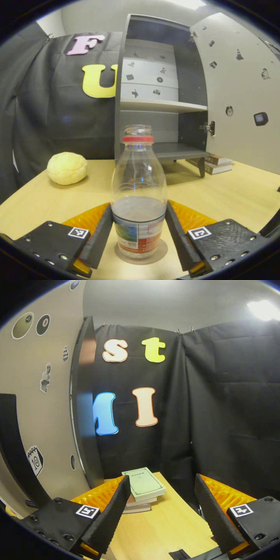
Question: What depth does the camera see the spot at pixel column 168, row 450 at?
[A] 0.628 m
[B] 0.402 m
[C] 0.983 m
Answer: C

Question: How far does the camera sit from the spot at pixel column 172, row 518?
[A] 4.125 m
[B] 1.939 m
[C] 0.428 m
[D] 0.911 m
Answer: C

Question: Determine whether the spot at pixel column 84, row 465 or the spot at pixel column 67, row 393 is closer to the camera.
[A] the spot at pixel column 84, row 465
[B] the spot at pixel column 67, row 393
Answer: B

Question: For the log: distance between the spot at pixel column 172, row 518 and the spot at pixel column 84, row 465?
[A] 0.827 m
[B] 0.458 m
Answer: B

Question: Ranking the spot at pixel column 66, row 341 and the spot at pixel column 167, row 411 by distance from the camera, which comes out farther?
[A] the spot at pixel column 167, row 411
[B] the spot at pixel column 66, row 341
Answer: A

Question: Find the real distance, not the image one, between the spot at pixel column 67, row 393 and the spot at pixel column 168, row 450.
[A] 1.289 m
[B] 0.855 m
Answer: B

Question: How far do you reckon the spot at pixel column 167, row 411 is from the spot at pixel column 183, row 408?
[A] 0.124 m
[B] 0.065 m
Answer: A

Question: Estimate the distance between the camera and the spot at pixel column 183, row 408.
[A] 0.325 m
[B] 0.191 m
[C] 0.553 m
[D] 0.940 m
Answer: D

